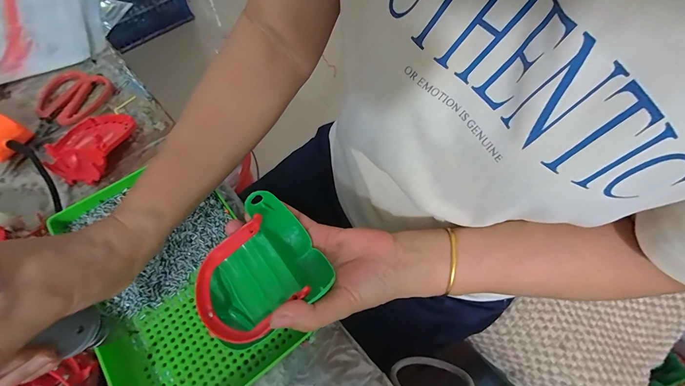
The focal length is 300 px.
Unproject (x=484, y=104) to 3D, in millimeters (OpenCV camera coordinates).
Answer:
(85, -53, 181)

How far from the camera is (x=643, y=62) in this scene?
12.9 cm

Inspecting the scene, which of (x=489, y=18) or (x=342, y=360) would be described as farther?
(x=342, y=360)

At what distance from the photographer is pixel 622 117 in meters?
0.14

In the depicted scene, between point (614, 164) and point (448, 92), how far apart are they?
9.3 centimetres

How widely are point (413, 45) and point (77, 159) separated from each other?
0.40m

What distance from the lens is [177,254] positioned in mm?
298

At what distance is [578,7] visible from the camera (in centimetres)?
13.0

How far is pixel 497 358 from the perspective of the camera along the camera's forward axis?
44.8 cm

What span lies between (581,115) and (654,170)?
4.6 cm

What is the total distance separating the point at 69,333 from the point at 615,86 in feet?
1.08

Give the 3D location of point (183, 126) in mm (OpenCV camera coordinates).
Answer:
(-129, -54, 246)

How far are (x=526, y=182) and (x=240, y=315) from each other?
22.5 cm

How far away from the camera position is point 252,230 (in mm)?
237

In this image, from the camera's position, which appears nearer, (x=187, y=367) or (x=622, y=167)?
(x=622, y=167)

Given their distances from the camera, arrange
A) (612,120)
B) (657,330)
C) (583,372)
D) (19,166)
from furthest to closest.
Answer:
(657,330) > (583,372) > (19,166) > (612,120)

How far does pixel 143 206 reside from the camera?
217 mm

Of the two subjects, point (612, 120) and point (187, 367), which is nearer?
point (612, 120)

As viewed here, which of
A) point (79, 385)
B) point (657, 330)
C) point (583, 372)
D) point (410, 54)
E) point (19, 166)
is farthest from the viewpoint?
point (657, 330)

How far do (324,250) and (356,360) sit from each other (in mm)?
109

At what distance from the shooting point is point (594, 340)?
0.43 m

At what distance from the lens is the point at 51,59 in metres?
0.45

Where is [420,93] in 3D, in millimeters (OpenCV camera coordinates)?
(50, -64, 194)
